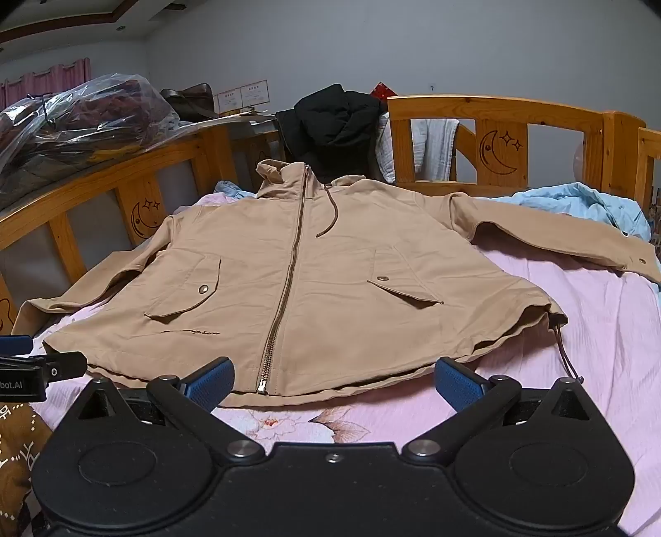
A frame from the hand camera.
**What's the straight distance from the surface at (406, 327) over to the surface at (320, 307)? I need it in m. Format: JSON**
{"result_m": 0.101}

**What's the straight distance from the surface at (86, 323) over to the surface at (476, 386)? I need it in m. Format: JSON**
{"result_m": 0.447}

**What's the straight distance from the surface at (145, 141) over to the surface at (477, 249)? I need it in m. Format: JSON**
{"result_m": 0.717}

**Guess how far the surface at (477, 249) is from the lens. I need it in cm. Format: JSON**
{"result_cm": 42.9}

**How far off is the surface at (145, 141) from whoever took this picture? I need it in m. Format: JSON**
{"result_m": 0.559}

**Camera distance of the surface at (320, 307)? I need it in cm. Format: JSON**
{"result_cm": 35.2}

